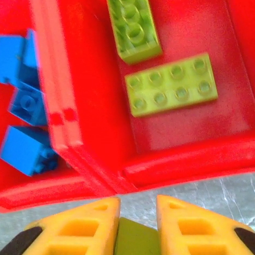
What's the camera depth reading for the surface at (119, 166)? 5.6 in
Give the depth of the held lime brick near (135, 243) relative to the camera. 3.0 in
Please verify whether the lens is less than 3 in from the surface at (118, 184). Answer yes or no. No
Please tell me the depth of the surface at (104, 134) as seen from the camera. 5.3 in
